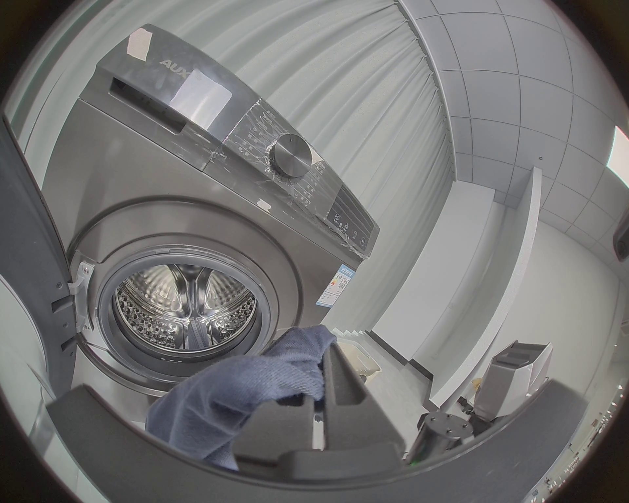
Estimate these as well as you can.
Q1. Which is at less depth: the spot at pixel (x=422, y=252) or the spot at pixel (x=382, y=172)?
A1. spot at pixel (x=382, y=172)

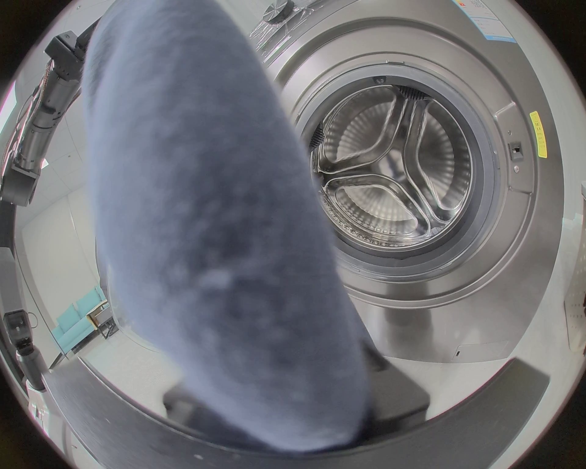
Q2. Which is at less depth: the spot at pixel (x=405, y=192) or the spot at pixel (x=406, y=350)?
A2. spot at pixel (x=406, y=350)

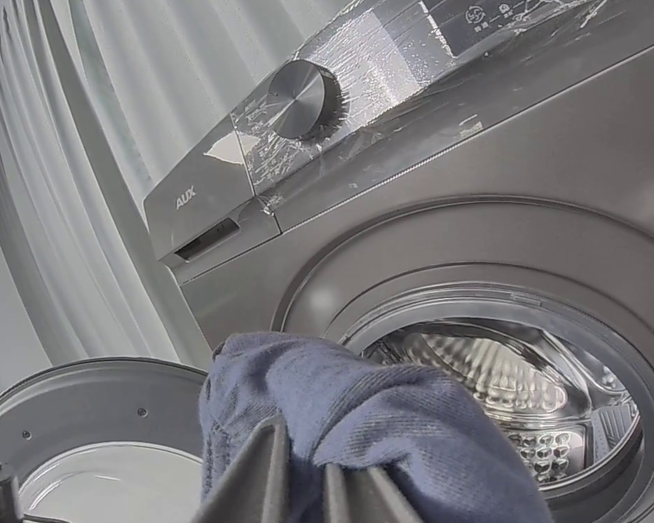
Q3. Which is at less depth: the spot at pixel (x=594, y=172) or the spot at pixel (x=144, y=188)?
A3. spot at pixel (x=594, y=172)

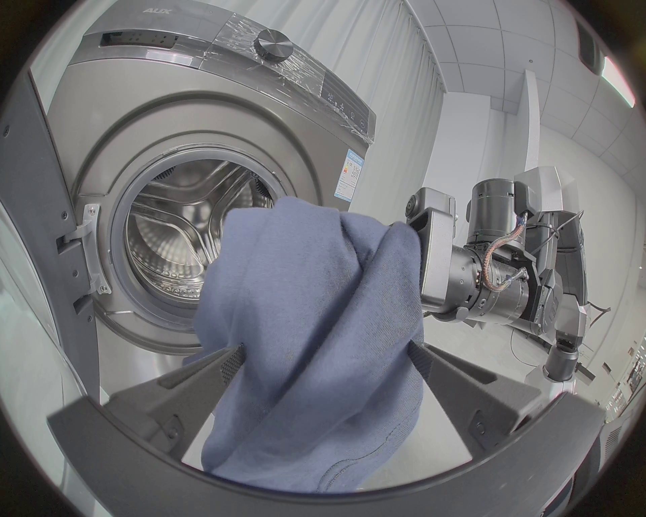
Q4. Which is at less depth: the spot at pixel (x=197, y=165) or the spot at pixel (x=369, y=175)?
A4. spot at pixel (x=197, y=165)

